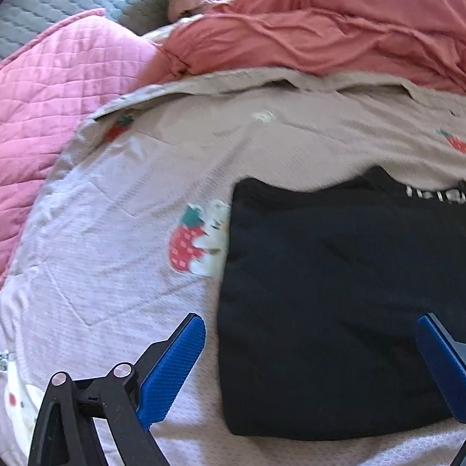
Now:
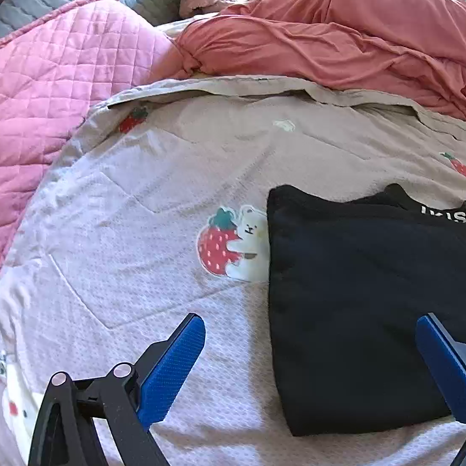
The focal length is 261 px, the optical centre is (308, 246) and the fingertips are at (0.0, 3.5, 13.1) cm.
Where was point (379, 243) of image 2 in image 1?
[346, 231]
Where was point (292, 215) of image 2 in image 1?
[252, 206]
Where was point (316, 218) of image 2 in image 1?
[278, 209]
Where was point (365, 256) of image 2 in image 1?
[327, 246]
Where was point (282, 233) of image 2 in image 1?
[239, 226]
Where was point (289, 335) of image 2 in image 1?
[239, 330]
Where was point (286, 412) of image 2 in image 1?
[226, 410]
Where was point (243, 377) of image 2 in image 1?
[197, 373]
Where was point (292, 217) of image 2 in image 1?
[252, 209]
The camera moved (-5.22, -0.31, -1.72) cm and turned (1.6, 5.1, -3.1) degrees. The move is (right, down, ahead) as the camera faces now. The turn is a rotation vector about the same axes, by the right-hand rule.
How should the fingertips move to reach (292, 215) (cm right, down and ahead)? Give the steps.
In image 1: (252, 206)
Lens distortion: small
Corrected for the turn = (252, 206) rotated by (-1.6, -5.1, 3.1) degrees = (230, 209)
Shift in x = 230 − 292 = -62 px
Pixels from centre = 230 − 308 = -78 px
Depth = (focal length × move right − pixels from centre × move ahead) / shift = (261 × (-5.22) − (-78) × (-1.72)) / (-62) = (-1362.42 − 134.16) / (-62) = -1496.58 / (-62) = 24.1 cm
Right of the camera = (x − centre x) × depth / focal length = (292 − 308) × 24.1 / 261 = -1.5 cm
Down from the camera = (y − centre y) × depth / focal length = (215 − 246) × 24.1 / 261 = -2.9 cm
Offset = (right, down, depth) − fingertips = (-1.5, -2.9, 24.1) − (0.0, 3.5, 13.1) = (-1.5, -6.4, 11.0) cm
Is that point where the fingertips would close? no
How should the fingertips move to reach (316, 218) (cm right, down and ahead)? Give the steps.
In image 1: (278, 209)
Lens distortion: small
Corrected for the turn = (278, 209) rotated by (-1.6, -5.1, 3.1) degrees = (256, 214)
Shift in x = 256 − 316 = -60 px
Pixels from centre = 256 − 308 = -52 px
Depth = (focal length × move right − pixels from centre × move ahead) / shift = (261 × (-5.22) − (-52) × (-1.72)) / (-60) = (-1362.42 − 89.44) / (-60) = -1451.86 / (-60) = 24.2 cm
Right of the camera = (x − centre x) × depth / focal length = (316 − 308) × 24.2 / 261 = 0.7 cm
Down from the camera = (y − centre y) × depth / focal length = (218 − 246) × 24.2 / 261 = -2.6 cm
Offset = (right, down, depth) − fingertips = (0.7, -2.6, 24.2) − (0.0, 3.5, 13.1) = (0.7, -6.1, 11.1) cm
Is that point where the fingertips would close? no
